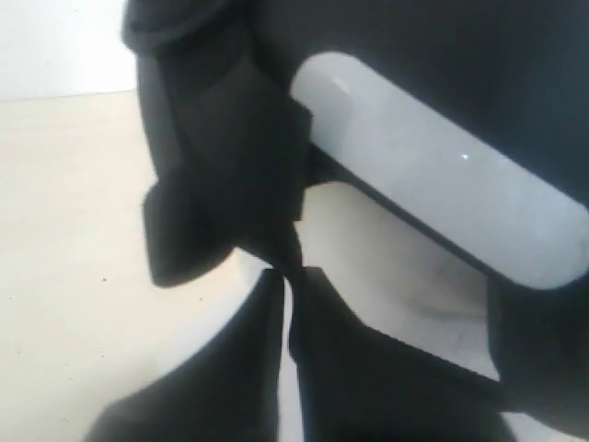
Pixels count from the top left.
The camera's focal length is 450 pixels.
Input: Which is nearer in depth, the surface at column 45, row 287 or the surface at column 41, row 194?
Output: The surface at column 45, row 287
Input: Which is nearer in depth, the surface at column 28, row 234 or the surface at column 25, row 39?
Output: The surface at column 28, row 234
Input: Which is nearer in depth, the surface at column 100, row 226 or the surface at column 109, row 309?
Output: The surface at column 109, row 309
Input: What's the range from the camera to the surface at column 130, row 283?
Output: 40.9cm
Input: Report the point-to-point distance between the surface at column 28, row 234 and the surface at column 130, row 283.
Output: 10.6cm
